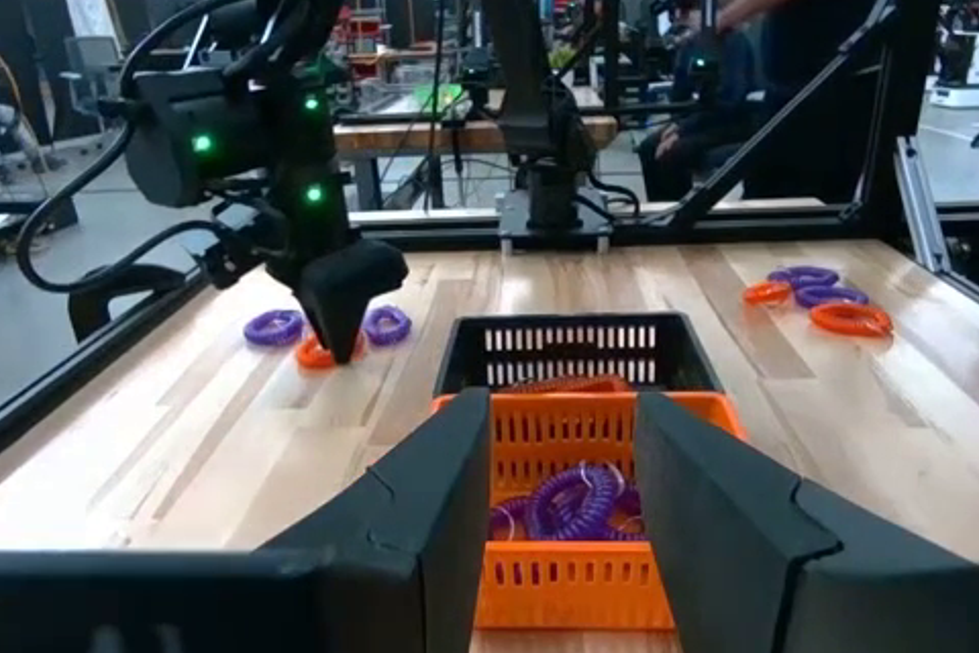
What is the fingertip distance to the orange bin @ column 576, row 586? roughly 18 centimeters
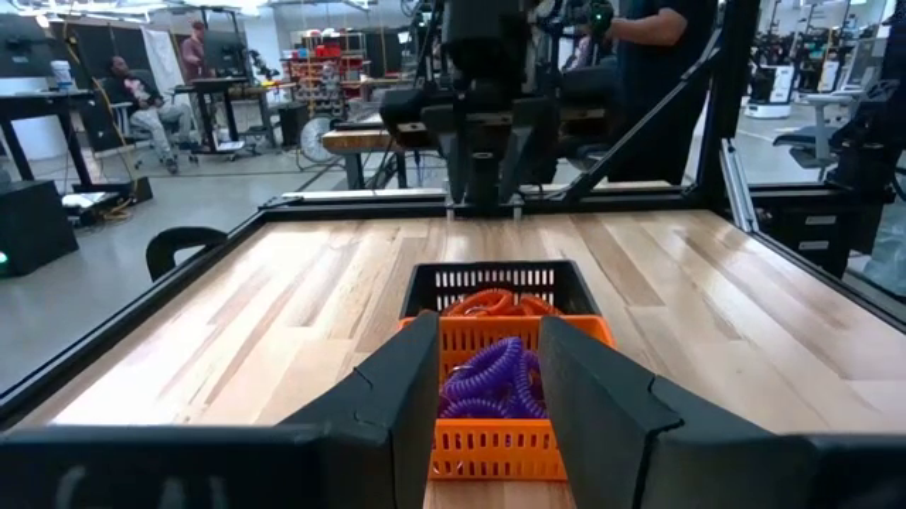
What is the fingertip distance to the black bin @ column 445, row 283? roughly 35 centimeters
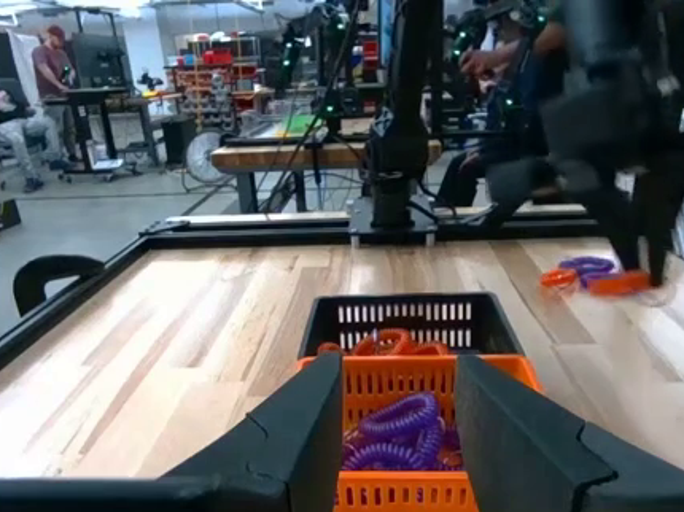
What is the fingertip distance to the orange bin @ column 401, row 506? roughly 18 centimeters
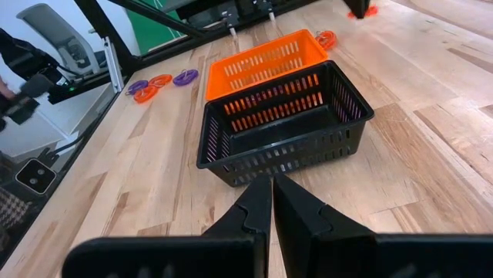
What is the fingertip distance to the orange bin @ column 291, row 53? roughly 31 centimeters
